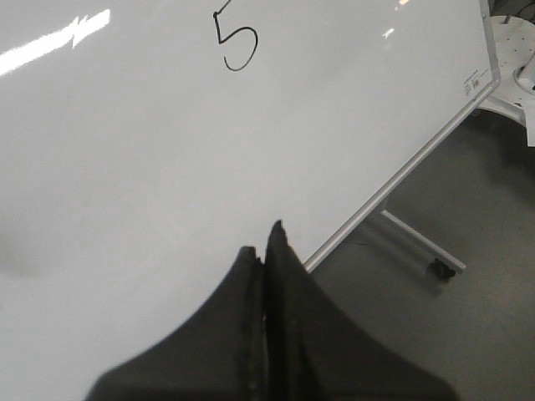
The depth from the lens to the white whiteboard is 0.372 meters.
